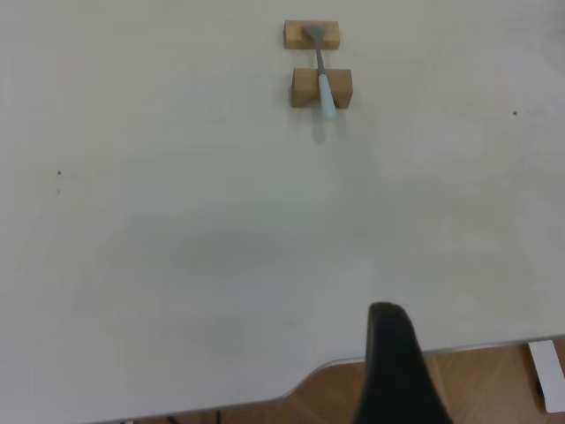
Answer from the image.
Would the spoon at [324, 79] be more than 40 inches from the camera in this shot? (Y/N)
N

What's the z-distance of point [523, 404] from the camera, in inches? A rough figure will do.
54 inches

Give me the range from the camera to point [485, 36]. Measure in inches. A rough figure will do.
25 inches

